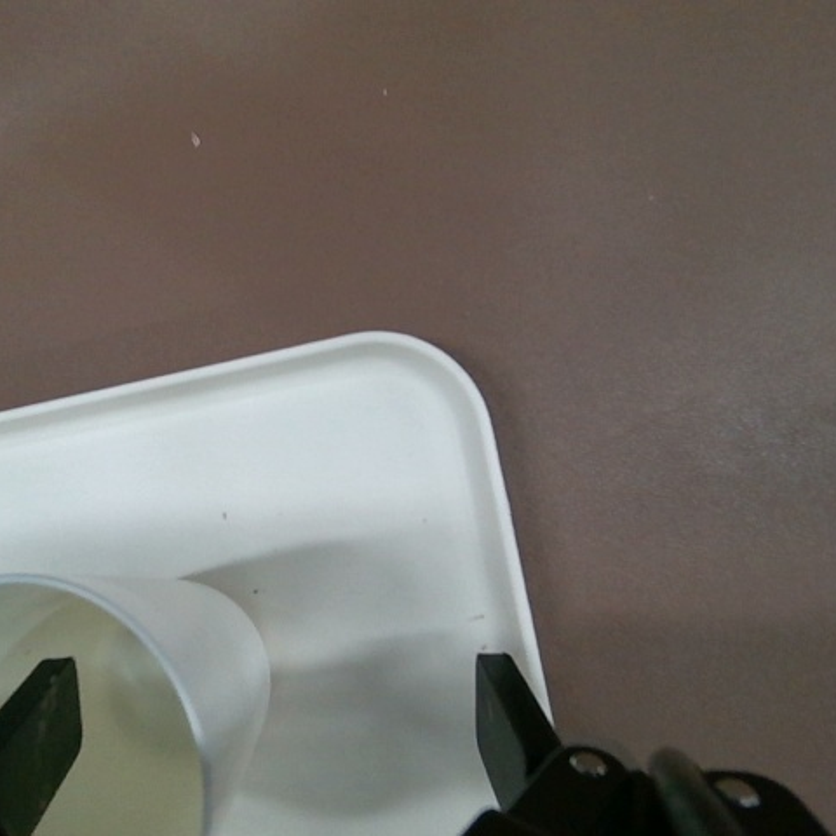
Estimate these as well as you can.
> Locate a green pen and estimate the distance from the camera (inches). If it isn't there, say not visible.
not visible
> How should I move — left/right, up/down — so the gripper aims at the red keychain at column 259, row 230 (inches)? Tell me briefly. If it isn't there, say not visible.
not visible
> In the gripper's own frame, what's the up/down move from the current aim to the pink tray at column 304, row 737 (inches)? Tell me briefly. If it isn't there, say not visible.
not visible
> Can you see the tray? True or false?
True
